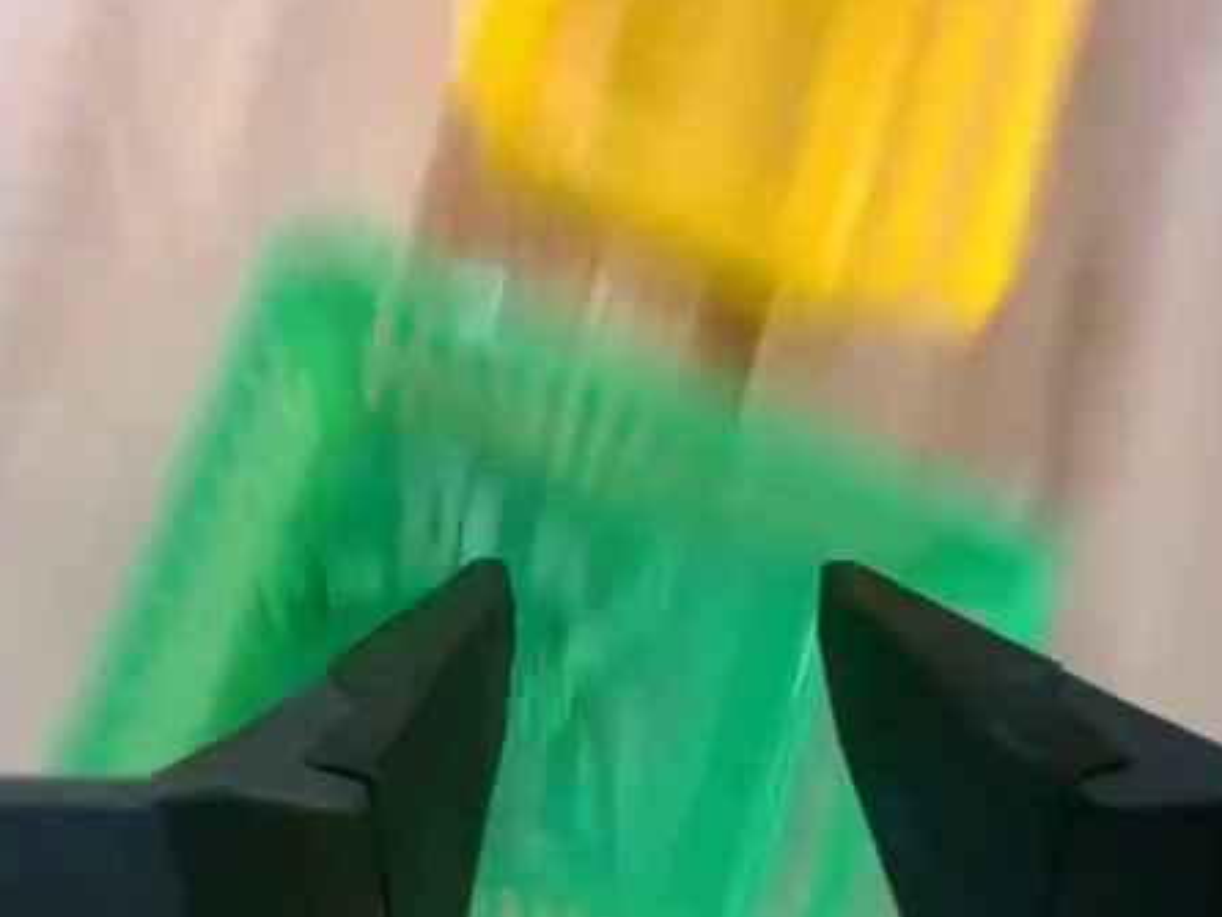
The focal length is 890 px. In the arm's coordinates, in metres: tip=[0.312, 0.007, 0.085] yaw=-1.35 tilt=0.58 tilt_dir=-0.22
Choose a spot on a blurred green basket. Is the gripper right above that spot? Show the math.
Blurred green basket: at (534, 501)
Going straight down, the gripper lands at: (530, 605)
Offset right in the image ~ 0.000 m
Offset up in the image ~ 0.024 m
Image right, in the arm's axes = (cos(yaw), sin(yaw)) = (cos(-1.35), sin(-1.35)) = (0.219, -0.976)
Image up, in the arm's axes = (-sin(yaw), cos(yaw)) = (0.976, 0.219)
Move = offset right * image right + offset up * image up = 0.000 * (0.219, -0.976) + 0.024 * (0.976, 0.219) = (0.023, 0.005) m
Target = tip + move = (0.312, 0.007) + (0.023, 0.005) = (0.335, 0.012) m
Distance to move = sqrt(0.023**2 + 0.005**2) = 0.024 m
Lined up (within 0.02 m)? 0.024 >= 0.02, so no
